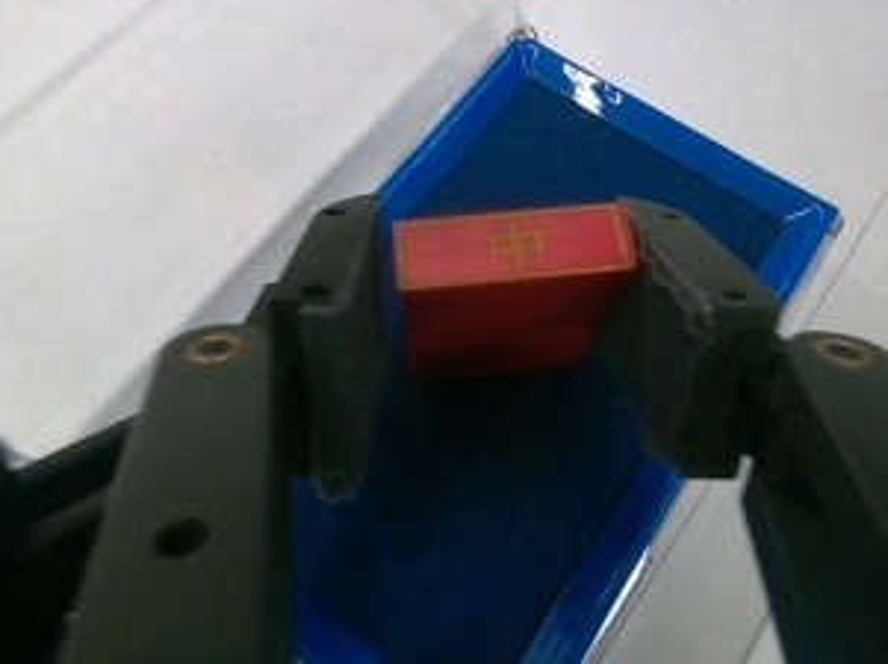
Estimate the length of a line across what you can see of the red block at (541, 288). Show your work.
Real span ≈ 3.1 cm
Endpoints: (404, 300), (630, 281)
Span in pixels = sqrt((630 - 404)^2 + (300 - 281)^2) = 227 px
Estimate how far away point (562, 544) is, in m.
0.11
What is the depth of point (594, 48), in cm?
17.3
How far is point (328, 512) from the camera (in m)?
0.11
